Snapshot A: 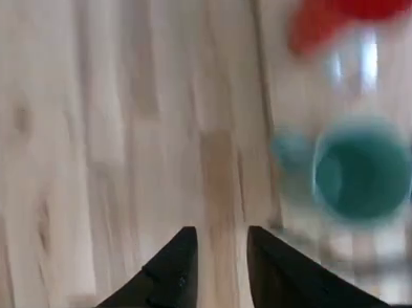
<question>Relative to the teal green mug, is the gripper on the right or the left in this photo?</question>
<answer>left</answer>
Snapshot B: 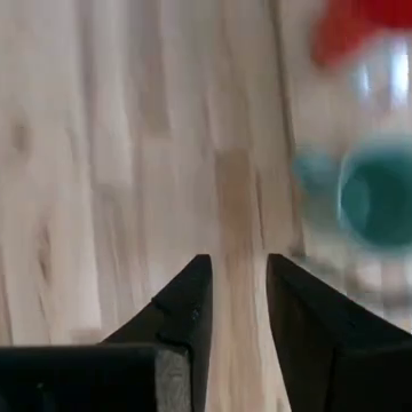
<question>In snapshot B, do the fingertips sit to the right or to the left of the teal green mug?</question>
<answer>left</answer>
